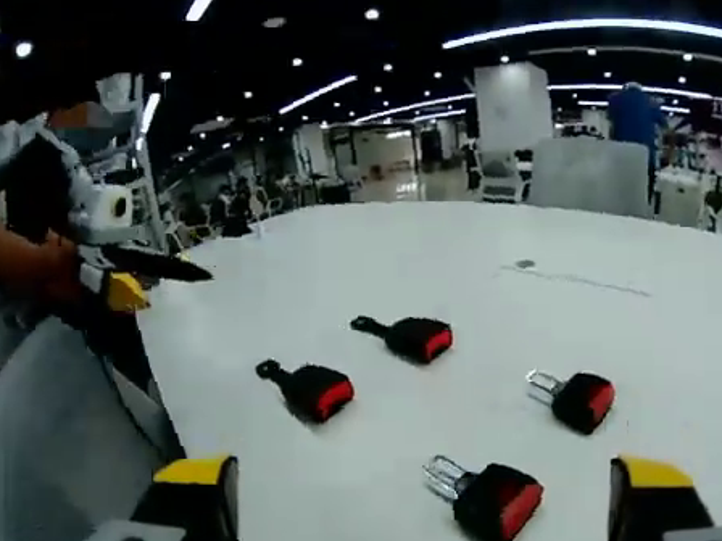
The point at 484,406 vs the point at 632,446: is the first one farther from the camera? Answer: Yes.
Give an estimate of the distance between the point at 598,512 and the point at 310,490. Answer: Approximately 259mm.
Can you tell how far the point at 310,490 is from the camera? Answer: Approximately 263mm.
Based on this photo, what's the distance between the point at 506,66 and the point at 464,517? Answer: Approximately 5252mm.
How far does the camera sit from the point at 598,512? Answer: Approximately 172mm.
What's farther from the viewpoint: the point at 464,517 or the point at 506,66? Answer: The point at 506,66.
